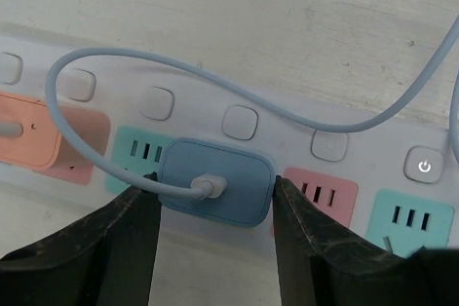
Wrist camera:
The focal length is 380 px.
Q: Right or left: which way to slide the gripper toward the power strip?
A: Right
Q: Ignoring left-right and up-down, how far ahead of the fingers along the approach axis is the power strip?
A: 1.2 cm
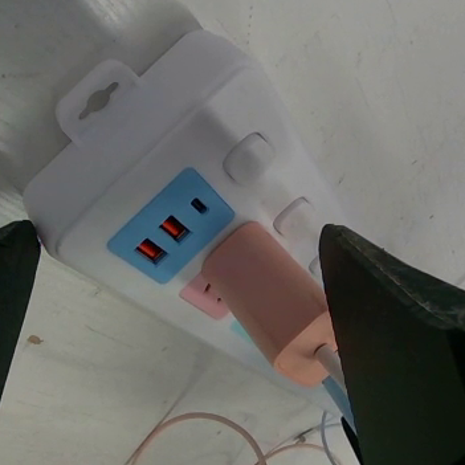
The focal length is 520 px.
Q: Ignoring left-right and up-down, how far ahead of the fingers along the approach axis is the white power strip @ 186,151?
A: 1.4 cm
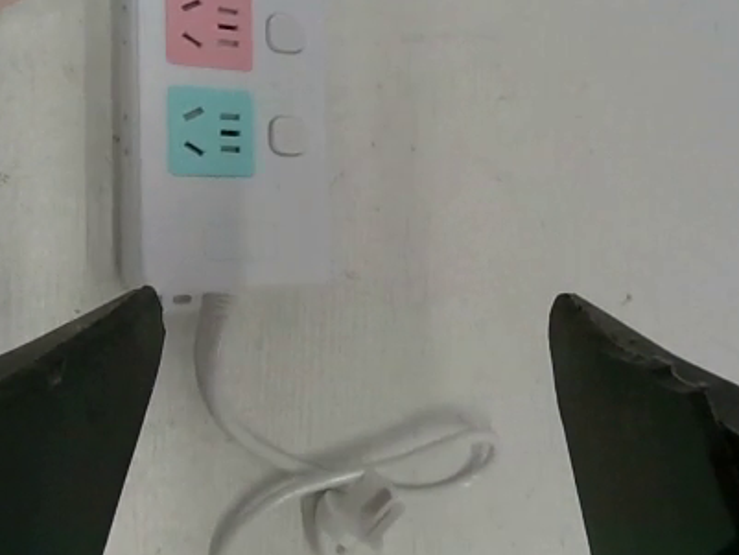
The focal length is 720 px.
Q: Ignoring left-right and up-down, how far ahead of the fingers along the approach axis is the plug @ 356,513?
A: 2.1 cm
